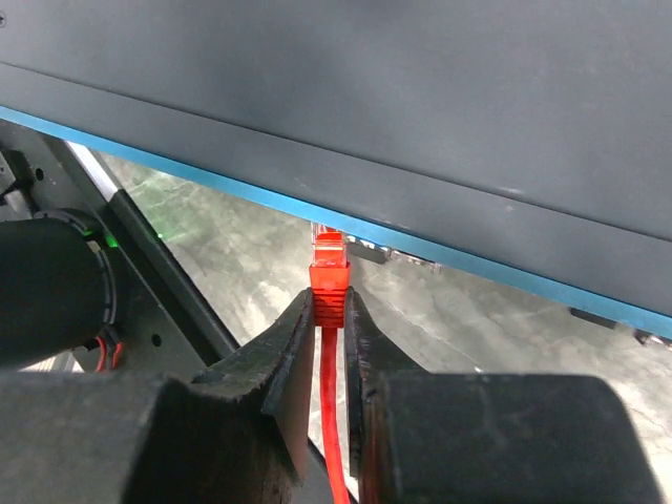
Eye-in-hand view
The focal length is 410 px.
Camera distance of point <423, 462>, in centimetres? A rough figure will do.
3 cm
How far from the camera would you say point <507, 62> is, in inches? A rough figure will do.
4 in
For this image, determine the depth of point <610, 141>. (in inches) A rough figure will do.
3 in
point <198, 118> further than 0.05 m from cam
yes
